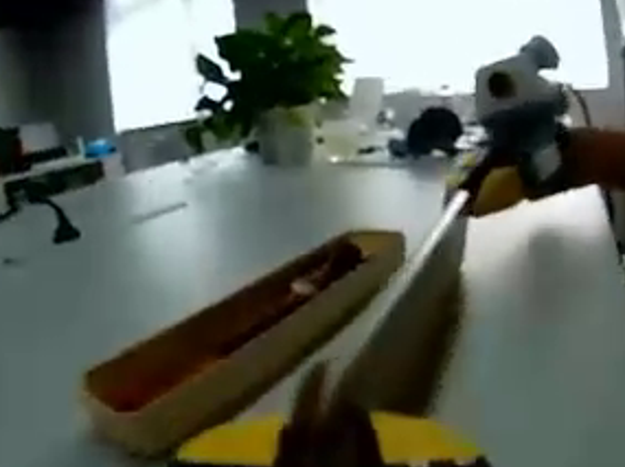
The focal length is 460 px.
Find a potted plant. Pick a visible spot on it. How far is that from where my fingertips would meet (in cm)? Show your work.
Where the fingertips would meet: at (322, 392), depth ≈ 12.4 cm
Potted plant: at (286, 64), depth ≈ 104.6 cm
Forward = object depth − fingertip depth = 104.6 − 12.4 = 92.2 cm
Right of the fingertips ≈ -10.4 cm
Down from the fingertips ≈ -40.7 cm
Distance = √(forward² + right² + down²) = √(92.2² + (-10.4)² + (-40.7)²) = 101.3 cm
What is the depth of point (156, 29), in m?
3.461
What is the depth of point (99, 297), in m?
0.325
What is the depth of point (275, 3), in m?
2.850
